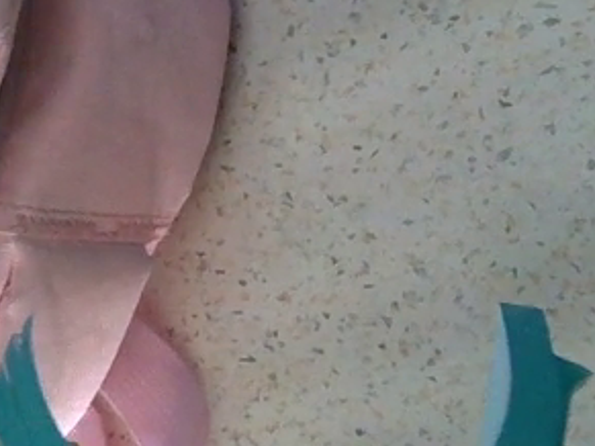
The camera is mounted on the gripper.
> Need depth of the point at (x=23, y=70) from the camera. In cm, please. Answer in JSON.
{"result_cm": 19.2}
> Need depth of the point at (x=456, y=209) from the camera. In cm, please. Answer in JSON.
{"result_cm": 20.8}
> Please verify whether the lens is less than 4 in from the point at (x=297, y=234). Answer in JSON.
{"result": false}
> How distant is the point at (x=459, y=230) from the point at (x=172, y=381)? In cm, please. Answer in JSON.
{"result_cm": 9.6}
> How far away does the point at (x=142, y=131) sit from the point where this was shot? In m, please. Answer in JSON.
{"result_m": 0.215}
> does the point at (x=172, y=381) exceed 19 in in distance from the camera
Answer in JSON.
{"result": false}
